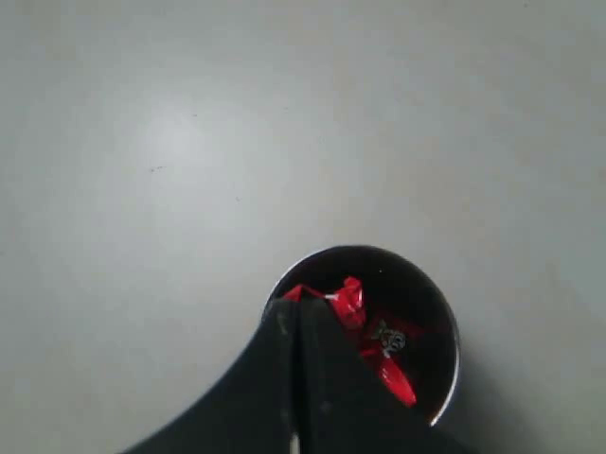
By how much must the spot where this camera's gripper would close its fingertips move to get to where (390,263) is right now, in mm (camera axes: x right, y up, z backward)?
(32, 12, -45)

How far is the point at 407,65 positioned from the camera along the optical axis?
0.273m

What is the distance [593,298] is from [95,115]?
0.957 feet

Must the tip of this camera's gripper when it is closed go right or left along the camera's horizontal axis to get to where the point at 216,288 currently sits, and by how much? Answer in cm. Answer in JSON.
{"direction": "left", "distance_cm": 4.4}

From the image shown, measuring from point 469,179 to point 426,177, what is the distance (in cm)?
2.1

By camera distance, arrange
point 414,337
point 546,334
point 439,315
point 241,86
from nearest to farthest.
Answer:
point 439,315 → point 414,337 → point 546,334 → point 241,86

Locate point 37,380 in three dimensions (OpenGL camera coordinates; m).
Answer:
(-0.134, -0.088, -0.239)

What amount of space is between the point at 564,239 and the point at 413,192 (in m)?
0.073

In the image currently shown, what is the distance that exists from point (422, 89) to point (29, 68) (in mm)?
260

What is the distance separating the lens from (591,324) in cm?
20.8

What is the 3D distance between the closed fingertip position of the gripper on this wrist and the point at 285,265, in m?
0.121

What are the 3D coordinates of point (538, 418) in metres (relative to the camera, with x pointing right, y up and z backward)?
(0.100, -0.089, -0.199)

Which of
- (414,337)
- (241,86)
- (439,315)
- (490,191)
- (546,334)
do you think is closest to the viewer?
(439,315)

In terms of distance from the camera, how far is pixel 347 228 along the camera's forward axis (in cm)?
24.3

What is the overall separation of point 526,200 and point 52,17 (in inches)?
13.11

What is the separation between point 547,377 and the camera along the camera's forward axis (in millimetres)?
203

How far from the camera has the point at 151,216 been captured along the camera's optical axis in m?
0.264

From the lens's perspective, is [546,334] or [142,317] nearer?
[546,334]

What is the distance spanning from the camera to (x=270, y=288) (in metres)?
0.238

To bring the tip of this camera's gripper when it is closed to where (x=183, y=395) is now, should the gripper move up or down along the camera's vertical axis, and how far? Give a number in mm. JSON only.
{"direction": "down", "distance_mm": 58}

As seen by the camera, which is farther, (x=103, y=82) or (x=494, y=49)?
(x=103, y=82)

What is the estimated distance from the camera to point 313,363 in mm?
85

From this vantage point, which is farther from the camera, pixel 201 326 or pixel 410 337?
pixel 201 326

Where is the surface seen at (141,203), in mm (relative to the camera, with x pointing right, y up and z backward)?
(-92, 2, -268)

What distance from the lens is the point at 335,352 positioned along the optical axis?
0.291 ft

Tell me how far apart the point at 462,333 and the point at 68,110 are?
267 mm

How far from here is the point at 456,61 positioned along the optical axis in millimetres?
269
